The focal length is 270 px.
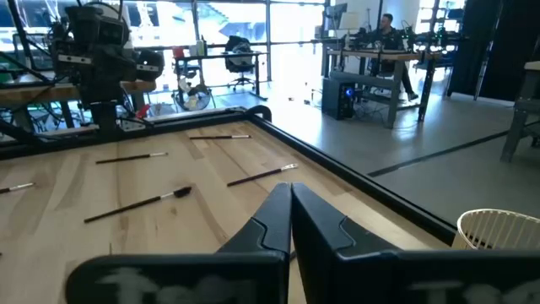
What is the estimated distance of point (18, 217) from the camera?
1.271 feet

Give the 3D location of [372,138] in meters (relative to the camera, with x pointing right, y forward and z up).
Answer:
(1.139, 2.998, 0.126)

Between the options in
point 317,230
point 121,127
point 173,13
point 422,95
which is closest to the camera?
point 317,230

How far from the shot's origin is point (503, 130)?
10.121 feet

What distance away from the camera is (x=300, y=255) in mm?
89

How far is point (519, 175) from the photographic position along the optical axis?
215.1 centimetres

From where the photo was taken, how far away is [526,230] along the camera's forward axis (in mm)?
212

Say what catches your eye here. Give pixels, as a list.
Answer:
- windows (211, 25)

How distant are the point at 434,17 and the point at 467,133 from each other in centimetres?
208.6

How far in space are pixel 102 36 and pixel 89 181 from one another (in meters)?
0.27

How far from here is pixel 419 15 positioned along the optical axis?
4119 mm

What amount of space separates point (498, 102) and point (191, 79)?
15.526 feet

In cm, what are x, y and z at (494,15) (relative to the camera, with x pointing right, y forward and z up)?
(327.1, 393.8, 195.2)

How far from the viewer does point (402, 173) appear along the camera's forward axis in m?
2.25

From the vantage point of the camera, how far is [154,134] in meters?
0.70

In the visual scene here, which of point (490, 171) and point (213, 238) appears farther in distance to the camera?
point (490, 171)

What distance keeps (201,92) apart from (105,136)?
3.79 meters

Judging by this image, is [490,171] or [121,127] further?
[490,171]
